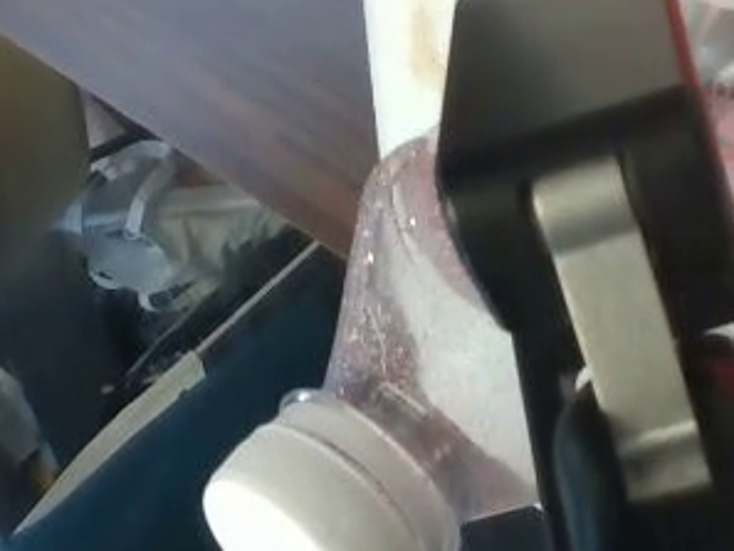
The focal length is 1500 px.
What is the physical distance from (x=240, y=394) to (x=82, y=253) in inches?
17.89

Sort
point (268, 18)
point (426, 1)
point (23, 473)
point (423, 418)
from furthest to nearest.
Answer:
point (23, 473) → point (268, 18) → point (426, 1) → point (423, 418)

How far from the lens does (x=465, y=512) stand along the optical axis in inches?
9.06

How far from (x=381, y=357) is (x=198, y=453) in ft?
6.224

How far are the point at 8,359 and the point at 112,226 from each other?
26.8 cm

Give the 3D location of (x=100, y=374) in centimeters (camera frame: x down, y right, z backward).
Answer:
(17.0, -45.4, -260.2)

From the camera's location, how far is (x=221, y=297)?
92.61 inches

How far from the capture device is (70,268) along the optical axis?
2.477 meters

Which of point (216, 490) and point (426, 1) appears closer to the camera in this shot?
point (216, 490)

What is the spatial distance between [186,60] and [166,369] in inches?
67.37

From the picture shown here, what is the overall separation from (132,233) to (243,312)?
0.234 meters

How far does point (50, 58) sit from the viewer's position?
814 mm

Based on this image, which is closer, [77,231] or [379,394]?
[379,394]

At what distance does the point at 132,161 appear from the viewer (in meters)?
2.320

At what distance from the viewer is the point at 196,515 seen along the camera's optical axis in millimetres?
2098

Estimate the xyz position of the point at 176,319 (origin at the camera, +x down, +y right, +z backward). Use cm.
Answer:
(7.1, -29.9, -240.2)

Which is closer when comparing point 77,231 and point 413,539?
point 413,539

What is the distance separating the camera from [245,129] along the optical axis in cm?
71.9

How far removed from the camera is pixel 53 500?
6.572 ft

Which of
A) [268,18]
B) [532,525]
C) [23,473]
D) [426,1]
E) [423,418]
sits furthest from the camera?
[23,473]

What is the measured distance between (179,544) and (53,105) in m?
0.623

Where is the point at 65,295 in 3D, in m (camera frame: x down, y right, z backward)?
(0.034, -0.488, -2.496)

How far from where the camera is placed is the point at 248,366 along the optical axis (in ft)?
6.942
